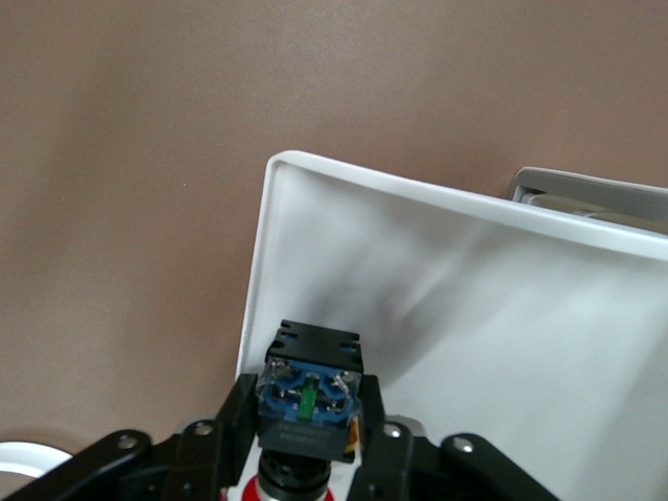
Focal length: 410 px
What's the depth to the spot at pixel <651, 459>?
181 mm

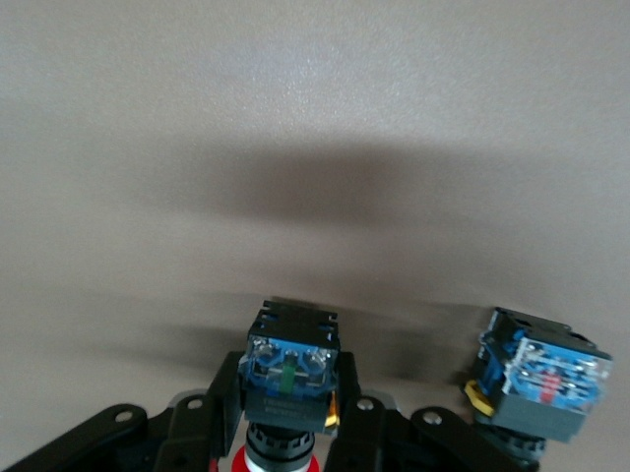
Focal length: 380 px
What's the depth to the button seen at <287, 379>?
144 mm

